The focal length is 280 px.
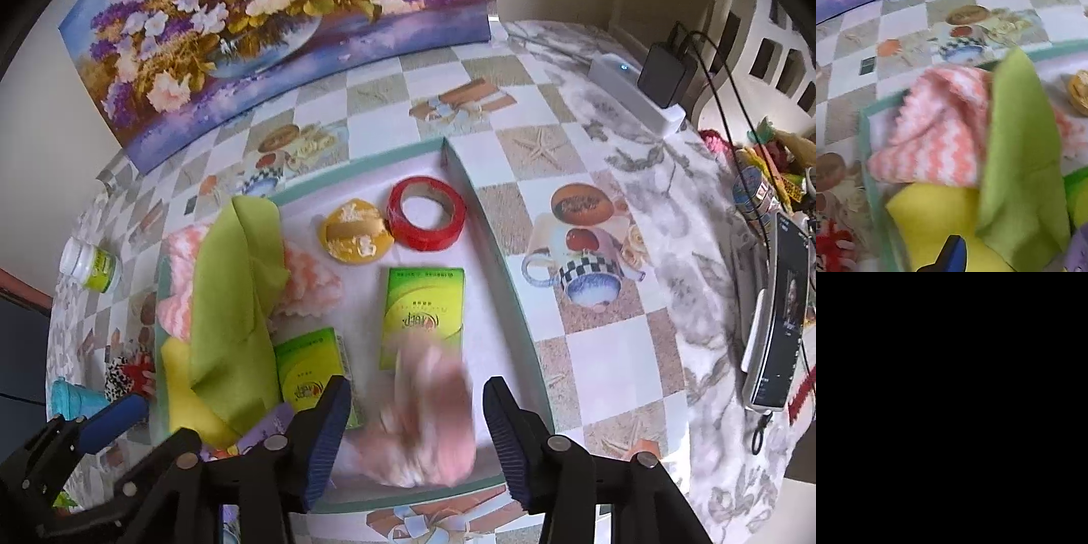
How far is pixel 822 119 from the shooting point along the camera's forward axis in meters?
0.294

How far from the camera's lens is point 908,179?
0.192 meters

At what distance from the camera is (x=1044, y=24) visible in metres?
0.300

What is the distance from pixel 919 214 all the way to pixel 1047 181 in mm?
91

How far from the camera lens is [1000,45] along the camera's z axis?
293mm

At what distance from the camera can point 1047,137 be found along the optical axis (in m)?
0.176

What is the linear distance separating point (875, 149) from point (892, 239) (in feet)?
0.269

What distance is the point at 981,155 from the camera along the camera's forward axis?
180mm

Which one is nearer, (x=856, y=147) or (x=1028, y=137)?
(x=1028, y=137)

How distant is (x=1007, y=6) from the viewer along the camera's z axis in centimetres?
32.4

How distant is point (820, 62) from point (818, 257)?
25.2cm

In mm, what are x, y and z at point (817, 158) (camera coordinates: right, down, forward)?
(-147, 18, 273)

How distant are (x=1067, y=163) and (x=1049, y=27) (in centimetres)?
17.5

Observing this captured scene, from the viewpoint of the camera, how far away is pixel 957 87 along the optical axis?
182mm

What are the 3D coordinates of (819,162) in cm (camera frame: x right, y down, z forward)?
(-14.4, 2.3, 27.0)

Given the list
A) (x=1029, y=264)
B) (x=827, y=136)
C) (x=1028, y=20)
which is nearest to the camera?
(x=1029, y=264)

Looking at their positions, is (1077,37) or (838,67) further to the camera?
(838,67)

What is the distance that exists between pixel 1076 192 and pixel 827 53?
35.2 centimetres

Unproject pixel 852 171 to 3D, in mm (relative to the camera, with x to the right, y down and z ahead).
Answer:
(-99, 31, 256)

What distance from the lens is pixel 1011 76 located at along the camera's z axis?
181 millimetres

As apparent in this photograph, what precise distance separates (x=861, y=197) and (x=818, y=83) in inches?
6.80

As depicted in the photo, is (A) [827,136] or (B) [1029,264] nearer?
(B) [1029,264]

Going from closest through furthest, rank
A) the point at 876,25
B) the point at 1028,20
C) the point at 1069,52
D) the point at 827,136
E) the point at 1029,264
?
1. the point at 1029,264
2. the point at 1069,52
3. the point at 827,136
4. the point at 1028,20
5. the point at 876,25
